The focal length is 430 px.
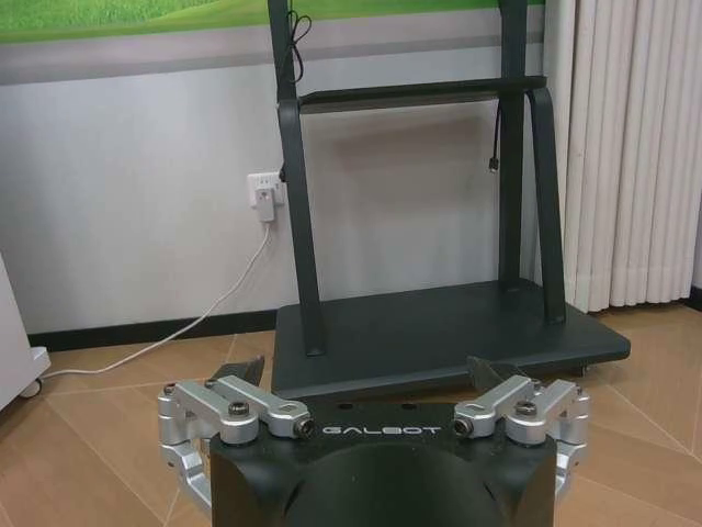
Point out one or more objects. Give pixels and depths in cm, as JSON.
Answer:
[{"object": "black stand", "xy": [439, 331], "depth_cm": 93.2}]

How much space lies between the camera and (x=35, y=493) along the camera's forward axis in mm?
687

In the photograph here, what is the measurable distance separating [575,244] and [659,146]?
11.44 inches

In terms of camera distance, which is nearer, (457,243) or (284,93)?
(284,93)

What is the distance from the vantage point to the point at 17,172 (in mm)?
1049

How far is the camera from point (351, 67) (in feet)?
3.42

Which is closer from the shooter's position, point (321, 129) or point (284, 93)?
point (284, 93)

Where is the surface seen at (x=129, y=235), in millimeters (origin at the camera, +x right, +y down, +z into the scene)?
(-563, -79, 1116)

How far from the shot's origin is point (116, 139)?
1047 millimetres

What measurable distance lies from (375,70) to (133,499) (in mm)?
1009

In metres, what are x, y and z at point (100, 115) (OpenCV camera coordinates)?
(-0.592, -0.362, 1.029)

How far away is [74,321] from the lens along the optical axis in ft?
3.84

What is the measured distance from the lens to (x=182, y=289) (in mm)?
1168

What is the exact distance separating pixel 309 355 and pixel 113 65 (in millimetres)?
815

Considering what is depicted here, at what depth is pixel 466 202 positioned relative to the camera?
1.16 metres

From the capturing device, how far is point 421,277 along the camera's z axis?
3.945 ft

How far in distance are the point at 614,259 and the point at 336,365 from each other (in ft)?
2.52
